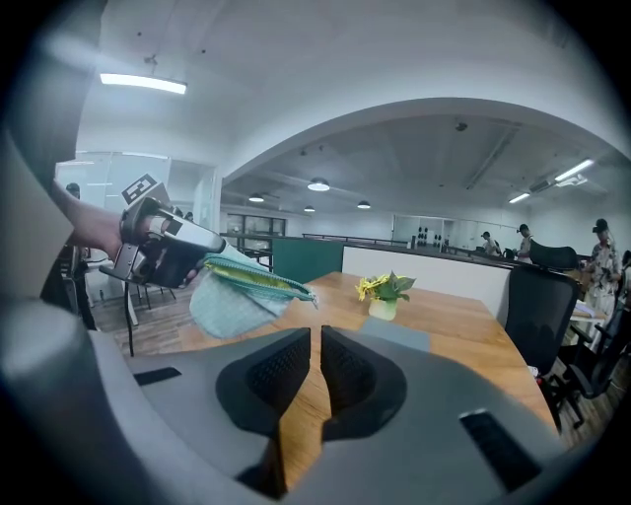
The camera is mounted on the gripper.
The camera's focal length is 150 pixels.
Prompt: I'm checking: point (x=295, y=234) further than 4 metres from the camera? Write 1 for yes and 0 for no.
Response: 1

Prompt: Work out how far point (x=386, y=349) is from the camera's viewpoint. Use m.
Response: ~0.07 metres

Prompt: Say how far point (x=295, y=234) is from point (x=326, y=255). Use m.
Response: ~4.55 metres

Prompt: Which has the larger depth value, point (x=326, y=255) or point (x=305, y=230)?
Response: point (x=305, y=230)

